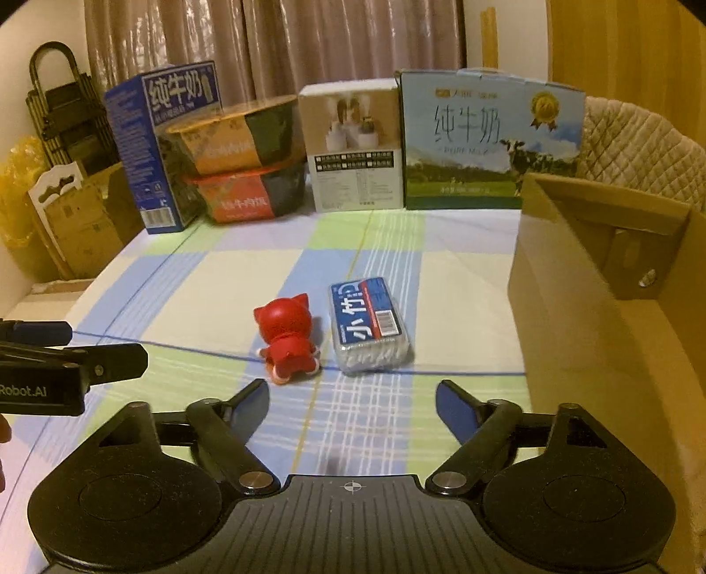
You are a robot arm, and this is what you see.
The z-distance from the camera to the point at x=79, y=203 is 0.805m.
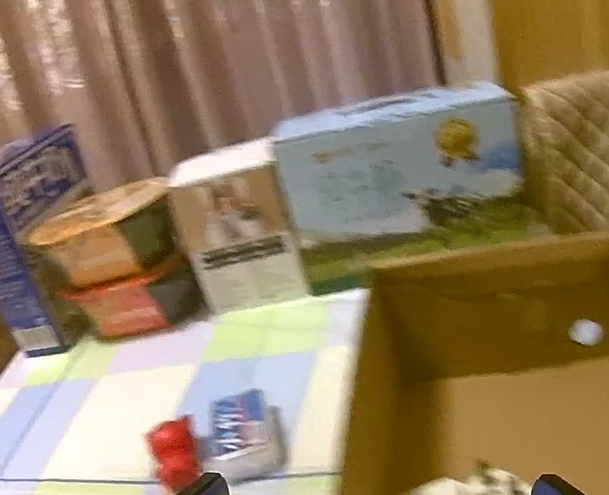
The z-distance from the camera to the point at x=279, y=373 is 0.556m.
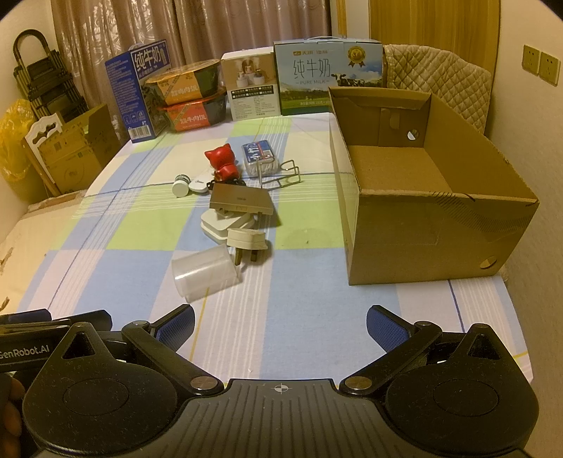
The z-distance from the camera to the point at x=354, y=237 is 0.230m.
